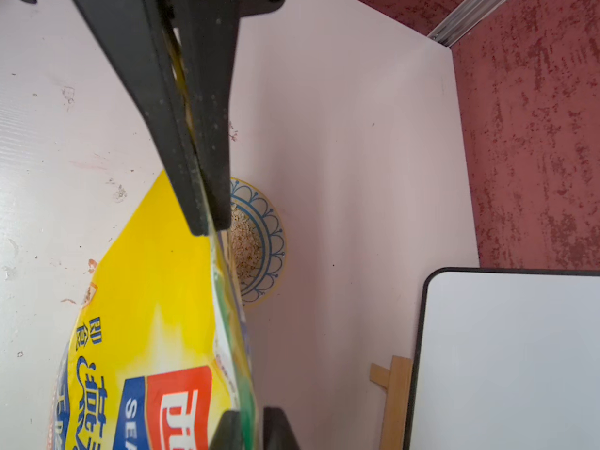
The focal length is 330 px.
Question: Judge whether pixel <412, 211> lies more than 38 centimetres away from the camera.
A: No
B: Yes
Answer: B

Question: Between pixel <337, 174> and pixel <521, 215>, what's closest to the camera?
A: pixel <521, 215>
B: pixel <337, 174>
Answer: B

Question: What is the distance between the camera and pixel <469, 288>?
A: 26.9 centimetres
B: 38.6 centimetres
Answer: B

Question: Do you think pixel <413, 167> or pixel <50, 47> is closer to the camera?
A: pixel <50, 47>
B: pixel <413, 167>
Answer: A

Question: Quick one: depth of pixel <579, 240>?
A: 48.0 centimetres
B: 25.2 centimetres
Answer: A

Question: Not the pixel distance, the real one: how far is pixel <469, 288> from pixel <412, 211>?
A: 15.6 centimetres
B: 9.8 centimetres
C: 6.2 centimetres
Answer: A

